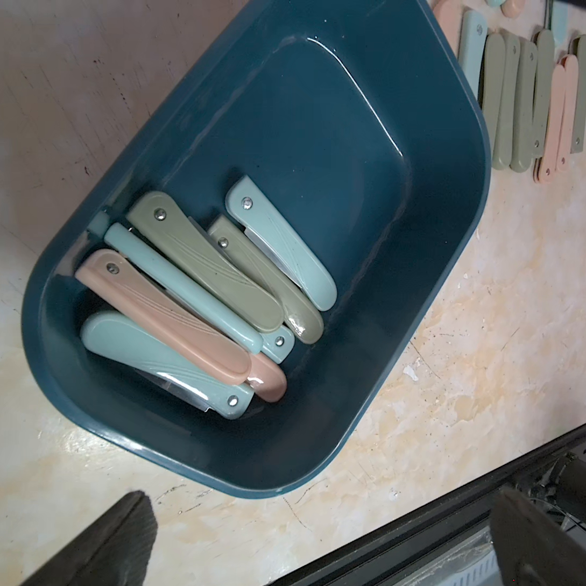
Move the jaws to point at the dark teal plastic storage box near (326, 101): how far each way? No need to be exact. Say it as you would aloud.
Right one centimetre / up ten centimetres

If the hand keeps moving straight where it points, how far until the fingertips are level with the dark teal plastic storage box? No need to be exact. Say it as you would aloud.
Twenty centimetres

